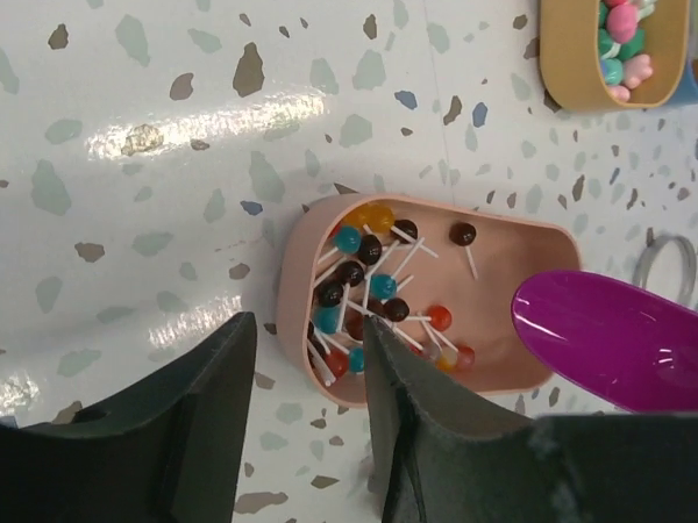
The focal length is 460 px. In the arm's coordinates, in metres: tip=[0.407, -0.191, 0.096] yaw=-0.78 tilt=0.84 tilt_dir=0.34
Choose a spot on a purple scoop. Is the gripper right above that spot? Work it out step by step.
Purple scoop: at (611, 336)
Spot straight below the gripper: (239, 281)
Error right in the image ≈ 0.170 m
Error up in the image ≈ -0.028 m
Image right, in the arm's axes = (cos(yaw), sin(yaw)) = (cos(-0.78), sin(-0.78)) = (0.711, -0.703)
Image up, in the arm's axes = (-sin(yaw), cos(yaw)) = (0.703, 0.711)
Move = error right × image right + error up × image up = 0.170 × (0.711, -0.703) + (-0.028) × (0.703, 0.711) = (0.101, -0.139) m
Target = tip + move = (0.407, -0.191) + (0.101, -0.139) = (0.508, -0.330) m
Distance to move = √(0.101² + (-0.139)²) = 0.172 m
Lined up (within 0.02 m)? 0.172 ≥ 0.02, so no
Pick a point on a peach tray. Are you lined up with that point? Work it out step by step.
Peach tray: at (513, 249)
Spot straight below the gripper: (239, 281)
Error right in the image ≈ 0.185 m
Error up in the image ≈ 0.007 m
Image right, in the arm's axes = (cos(yaw), sin(yaw)) = (cos(-0.78), sin(-0.78)) = (0.711, -0.703)
Image up, in the arm's axes = (-sin(yaw), cos(yaw)) = (0.703, 0.711)
Move = error right × image right + error up × image up = 0.185 × (0.711, -0.703) + 0.007 × (0.703, 0.711) = (0.136, -0.125) m
Target = tip + move = (0.407, -0.191) + (0.136, -0.125) = (0.543, -0.316) m
Distance to move = √(0.136² + (-0.125)²) = 0.185 m
Lined up (within 0.02 m)? 0.185 ≥ 0.02, so no
